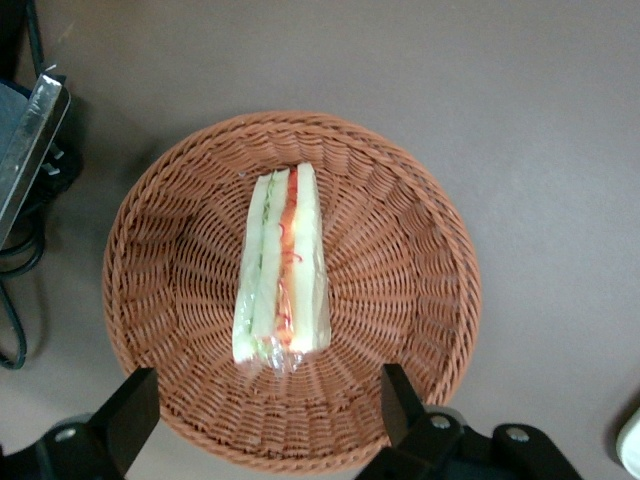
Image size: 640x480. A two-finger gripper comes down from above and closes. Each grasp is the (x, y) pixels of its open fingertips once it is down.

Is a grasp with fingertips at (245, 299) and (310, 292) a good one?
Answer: No

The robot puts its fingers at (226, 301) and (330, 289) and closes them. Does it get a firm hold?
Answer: Yes

